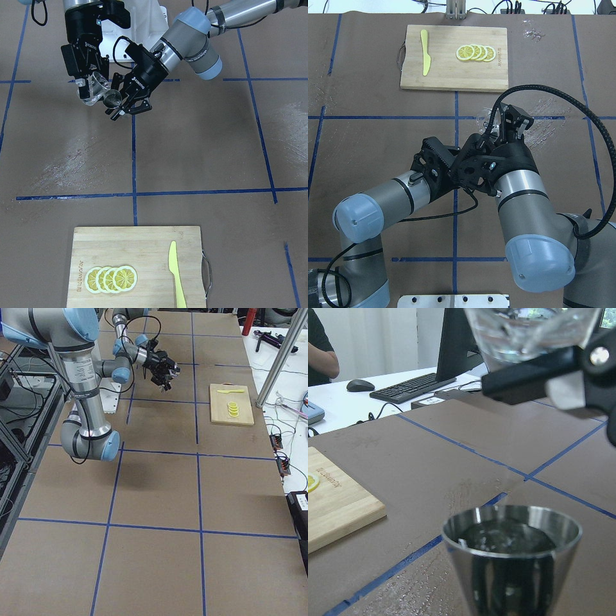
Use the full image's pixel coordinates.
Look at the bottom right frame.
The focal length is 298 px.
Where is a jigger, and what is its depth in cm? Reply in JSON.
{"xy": [510, 559], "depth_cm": 8.8}
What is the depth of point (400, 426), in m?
0.693
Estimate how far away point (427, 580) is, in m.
0.332
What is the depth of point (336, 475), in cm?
46.9
